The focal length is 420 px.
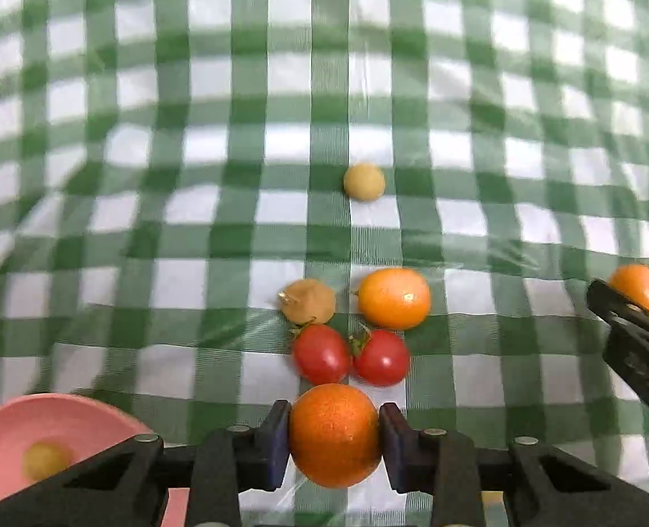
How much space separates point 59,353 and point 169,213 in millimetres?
117

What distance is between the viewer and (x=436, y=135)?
296mm

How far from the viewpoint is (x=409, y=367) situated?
21.5 centimetres

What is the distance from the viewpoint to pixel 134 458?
3.08 inches

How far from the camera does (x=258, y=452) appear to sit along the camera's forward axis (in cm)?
9.3

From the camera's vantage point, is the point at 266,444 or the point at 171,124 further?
the point at 171,124

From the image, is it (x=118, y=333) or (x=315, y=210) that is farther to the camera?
(x=315, y=210)

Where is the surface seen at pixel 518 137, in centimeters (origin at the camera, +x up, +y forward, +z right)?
(10.2, 29.3, 14.9)

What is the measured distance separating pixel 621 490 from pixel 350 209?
235 mm

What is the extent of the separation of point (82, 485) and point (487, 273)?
0.817 feet

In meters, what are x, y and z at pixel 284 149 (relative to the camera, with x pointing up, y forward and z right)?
(0.082, 0.294, -0.029)

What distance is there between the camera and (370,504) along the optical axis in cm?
18.6

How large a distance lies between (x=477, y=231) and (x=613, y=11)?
25.5cm

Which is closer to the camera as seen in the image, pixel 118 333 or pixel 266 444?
pixel 266 444

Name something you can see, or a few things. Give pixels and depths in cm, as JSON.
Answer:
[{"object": "rough orange", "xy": [335, 435], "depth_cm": 11.7}, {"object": "yellow ball", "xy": [364, 181], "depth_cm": 27.1}, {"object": "brown fruit", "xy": [308, 300], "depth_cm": 23.0}]

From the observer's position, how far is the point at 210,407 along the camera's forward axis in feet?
0.697

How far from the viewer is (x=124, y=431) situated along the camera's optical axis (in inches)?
7.12

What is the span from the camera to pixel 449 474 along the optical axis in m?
0.075
